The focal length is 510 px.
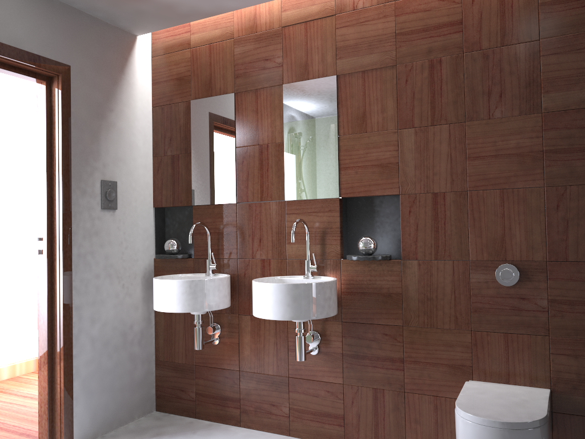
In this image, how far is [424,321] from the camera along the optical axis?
94.6 inches

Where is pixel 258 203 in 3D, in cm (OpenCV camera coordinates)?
(-19, -9, 283)

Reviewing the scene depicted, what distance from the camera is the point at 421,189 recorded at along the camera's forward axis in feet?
7.93

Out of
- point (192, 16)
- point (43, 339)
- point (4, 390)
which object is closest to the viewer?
point (43, 339)

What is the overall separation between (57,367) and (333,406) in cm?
143

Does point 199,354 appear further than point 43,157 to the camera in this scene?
Yes

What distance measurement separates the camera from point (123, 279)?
295 centimetres

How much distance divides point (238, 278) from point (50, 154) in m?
1.19

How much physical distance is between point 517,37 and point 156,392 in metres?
2.79

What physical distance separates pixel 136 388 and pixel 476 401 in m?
1.99

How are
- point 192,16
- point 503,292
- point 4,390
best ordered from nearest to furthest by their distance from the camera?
point 503,292
point 192,16
point 4,390

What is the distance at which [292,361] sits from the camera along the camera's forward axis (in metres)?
2.72

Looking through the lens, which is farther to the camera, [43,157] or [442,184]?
[43,157]

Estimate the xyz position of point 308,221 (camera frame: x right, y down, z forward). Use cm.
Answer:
(9, 1, 269)

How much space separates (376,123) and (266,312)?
1.07 m

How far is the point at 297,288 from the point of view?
2284 millimetres

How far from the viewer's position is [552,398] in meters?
2.14

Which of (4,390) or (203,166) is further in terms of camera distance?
(4,390)

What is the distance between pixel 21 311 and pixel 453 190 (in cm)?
351

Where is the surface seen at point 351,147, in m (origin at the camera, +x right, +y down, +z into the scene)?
(0.30, -0.37, 2.59)

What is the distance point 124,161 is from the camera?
2.99 meters

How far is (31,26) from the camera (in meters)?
2.48

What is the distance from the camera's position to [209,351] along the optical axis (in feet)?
9.75
